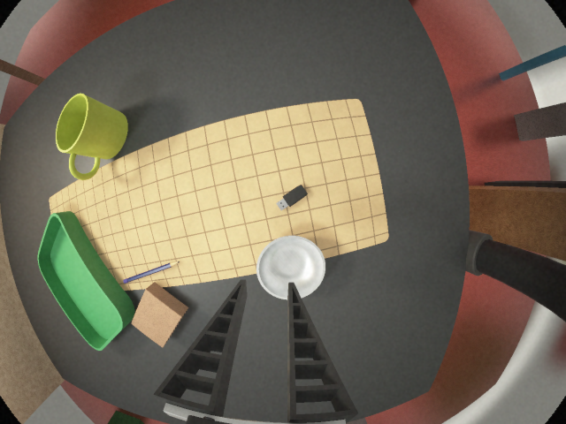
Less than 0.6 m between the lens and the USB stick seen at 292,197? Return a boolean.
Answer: True
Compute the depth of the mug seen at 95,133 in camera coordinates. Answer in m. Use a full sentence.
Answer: From where the picture was taken, the mug seen at 95,133 is about 0.188 m away.
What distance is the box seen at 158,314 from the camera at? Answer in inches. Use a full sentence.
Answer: The z-distance from the camera to the box seen at 158,314 is 10.0 in.
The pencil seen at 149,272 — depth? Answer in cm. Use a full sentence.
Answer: The z-distance from the camera to the pencil seen at 149,272 is 27.2 cm.
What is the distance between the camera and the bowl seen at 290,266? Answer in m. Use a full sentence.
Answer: Looking through the camera, the bowl seen at 290,266 is about 0.282 m away.
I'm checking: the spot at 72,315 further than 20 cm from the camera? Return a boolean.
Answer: True
